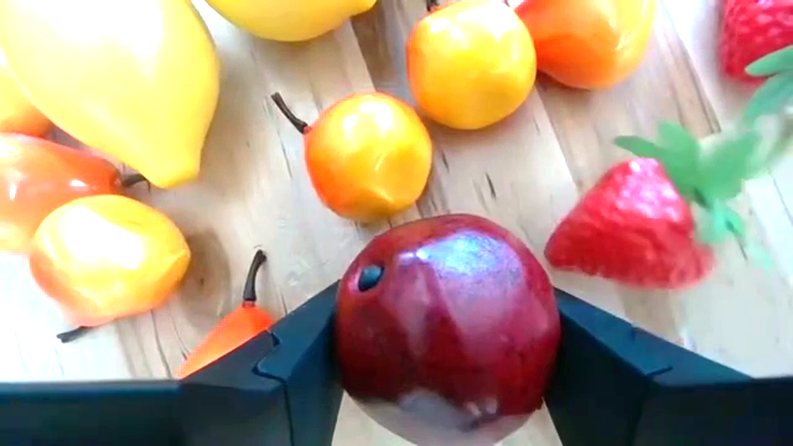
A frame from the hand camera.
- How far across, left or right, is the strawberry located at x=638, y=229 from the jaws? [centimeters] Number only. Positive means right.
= +4.1
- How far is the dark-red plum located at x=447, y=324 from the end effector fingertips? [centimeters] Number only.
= 4.1
